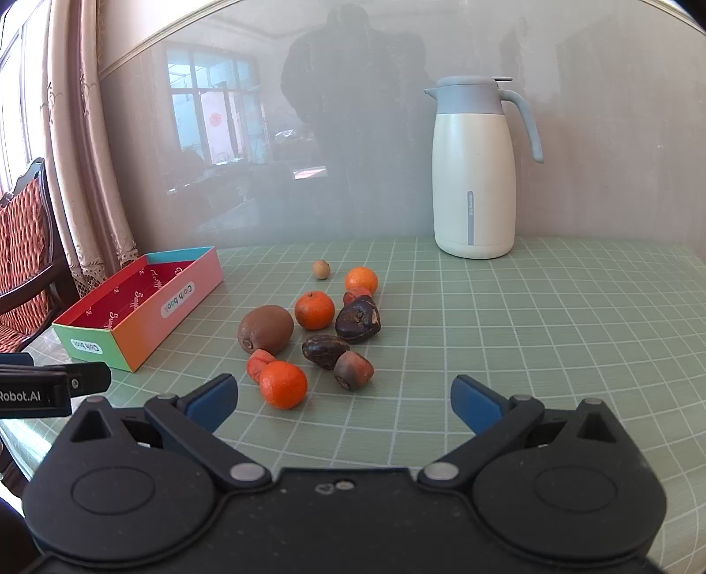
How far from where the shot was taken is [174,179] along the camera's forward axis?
25.46 inches

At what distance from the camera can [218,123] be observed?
0.56 metres

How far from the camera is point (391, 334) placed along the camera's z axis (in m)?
0.33

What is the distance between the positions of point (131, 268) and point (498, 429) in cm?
58.2

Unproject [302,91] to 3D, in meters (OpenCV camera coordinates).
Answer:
(-0.077, -0.375, 0.501)

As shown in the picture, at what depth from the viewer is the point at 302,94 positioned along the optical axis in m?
0.50

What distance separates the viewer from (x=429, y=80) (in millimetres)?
444

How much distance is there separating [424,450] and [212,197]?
648 millimetres

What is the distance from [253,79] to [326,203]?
292mm

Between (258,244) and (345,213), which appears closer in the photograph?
(345,213)

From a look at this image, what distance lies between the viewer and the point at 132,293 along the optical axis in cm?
47.9

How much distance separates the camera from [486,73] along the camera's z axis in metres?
0.41

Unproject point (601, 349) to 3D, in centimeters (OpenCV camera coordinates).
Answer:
(24.7, 4.7, 24.4)

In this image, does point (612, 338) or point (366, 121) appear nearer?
point (612, 338)

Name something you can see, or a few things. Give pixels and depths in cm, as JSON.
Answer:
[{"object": "small tan nut", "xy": [321, 270], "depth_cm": 44.6}, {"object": "brown kiwi", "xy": [266, 329], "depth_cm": 29.9}]

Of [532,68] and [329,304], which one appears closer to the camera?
[329,304]

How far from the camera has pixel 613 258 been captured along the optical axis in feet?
1.28

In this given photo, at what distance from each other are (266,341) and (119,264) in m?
0.68
